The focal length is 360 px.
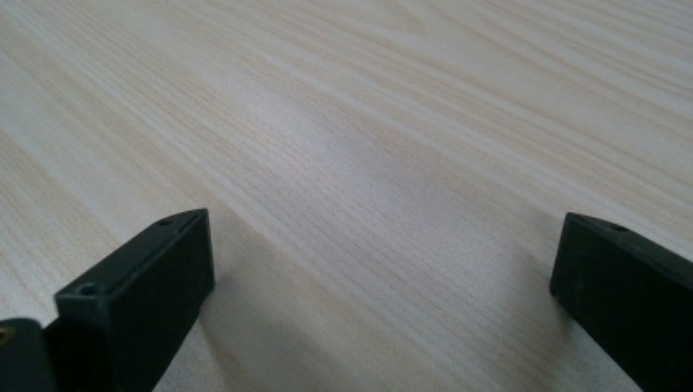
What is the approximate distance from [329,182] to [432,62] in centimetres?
6.6

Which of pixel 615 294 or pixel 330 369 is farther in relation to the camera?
pixel 330 369

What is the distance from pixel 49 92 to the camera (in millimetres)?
133

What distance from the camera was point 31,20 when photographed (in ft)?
0.498

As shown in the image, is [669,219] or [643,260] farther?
[669,219]

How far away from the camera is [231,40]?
14.4 cm

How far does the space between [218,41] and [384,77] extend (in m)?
0.070

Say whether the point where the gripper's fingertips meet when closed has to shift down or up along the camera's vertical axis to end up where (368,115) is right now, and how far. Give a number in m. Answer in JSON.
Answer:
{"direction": "up", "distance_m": 0.035}

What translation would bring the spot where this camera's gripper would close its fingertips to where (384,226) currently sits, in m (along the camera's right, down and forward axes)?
(0.003, 0.003, -0.005)

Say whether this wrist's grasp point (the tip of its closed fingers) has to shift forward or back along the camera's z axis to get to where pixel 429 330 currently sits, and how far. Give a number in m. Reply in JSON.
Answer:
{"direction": "back", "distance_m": 0.019}

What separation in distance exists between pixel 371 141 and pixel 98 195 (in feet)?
0.296

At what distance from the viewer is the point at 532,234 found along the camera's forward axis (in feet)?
0.347

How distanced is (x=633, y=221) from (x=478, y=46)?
0.083m

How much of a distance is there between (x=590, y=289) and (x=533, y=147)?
0.192 ft

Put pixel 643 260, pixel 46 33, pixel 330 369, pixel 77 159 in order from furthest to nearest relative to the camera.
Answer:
pixel 46 33 > pixel 77 159 > pixel 330 369 > pixel 643 260

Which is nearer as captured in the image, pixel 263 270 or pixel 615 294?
pixel 615 294

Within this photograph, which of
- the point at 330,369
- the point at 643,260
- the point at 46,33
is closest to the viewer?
the point at 643,260

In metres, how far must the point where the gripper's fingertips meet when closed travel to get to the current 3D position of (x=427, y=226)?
0.017

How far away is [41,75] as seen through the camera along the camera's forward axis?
5.39 inches

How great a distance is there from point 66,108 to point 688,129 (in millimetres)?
221

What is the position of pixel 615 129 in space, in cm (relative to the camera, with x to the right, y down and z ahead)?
(9.4, -2.3, 12.3)

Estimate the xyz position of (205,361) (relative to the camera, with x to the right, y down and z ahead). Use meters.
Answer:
(-0.036, 0.043, 0.091)

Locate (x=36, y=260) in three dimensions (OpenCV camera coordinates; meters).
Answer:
(-0.090, 0.019, 0.103)

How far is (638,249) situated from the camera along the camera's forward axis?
0.215 feet

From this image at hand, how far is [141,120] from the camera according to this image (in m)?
0.126

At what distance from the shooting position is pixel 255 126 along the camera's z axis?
12.4 centimetres

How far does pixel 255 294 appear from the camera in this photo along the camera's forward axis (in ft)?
0.324
